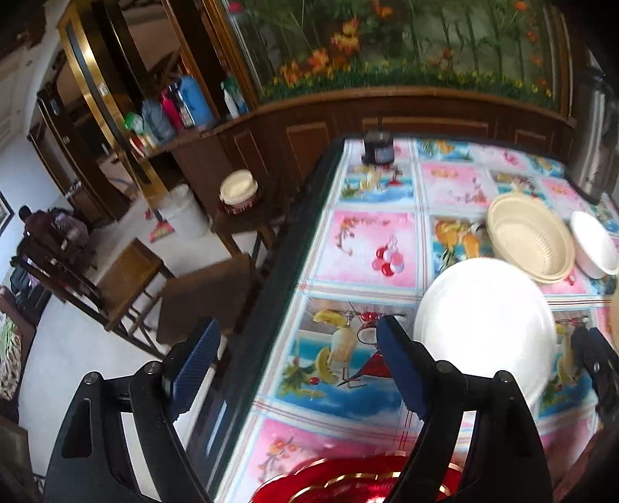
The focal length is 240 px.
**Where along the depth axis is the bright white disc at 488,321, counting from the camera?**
17.0cm.

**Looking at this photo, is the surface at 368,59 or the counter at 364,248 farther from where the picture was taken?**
The surface at 368,59.

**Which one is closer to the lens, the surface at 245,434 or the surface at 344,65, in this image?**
The surface at 245,434.

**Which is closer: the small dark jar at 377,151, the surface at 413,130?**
The small dark jar at 377,151.

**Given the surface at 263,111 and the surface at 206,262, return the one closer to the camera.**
The surface at 263,111.

